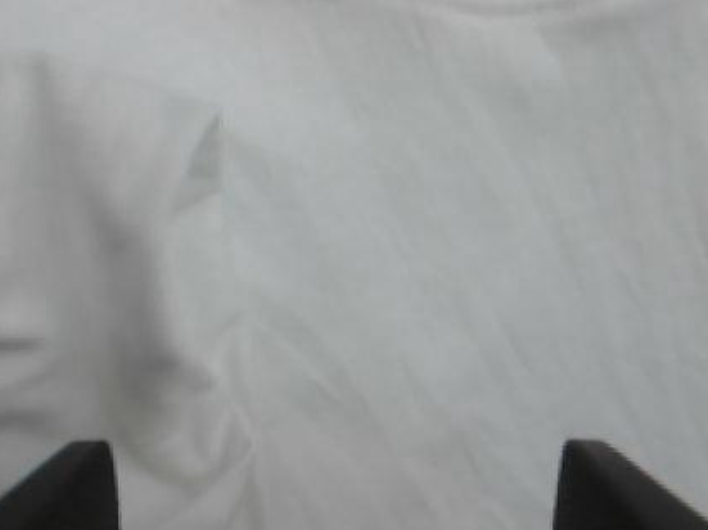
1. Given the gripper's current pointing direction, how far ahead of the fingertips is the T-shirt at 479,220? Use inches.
~3.1 in.
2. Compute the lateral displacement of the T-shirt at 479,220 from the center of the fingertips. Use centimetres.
Right by 3.1 cm.
